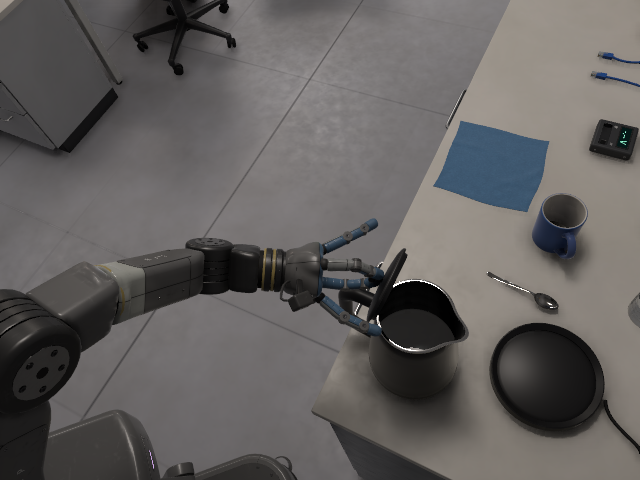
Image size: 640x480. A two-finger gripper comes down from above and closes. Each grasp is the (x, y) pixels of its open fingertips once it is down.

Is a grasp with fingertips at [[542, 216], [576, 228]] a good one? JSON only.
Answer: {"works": false, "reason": "too_narrow"}

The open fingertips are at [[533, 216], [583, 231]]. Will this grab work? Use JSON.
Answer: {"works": true}

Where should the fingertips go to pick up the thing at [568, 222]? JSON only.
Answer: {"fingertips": [[533, 217], [583, 232]]}

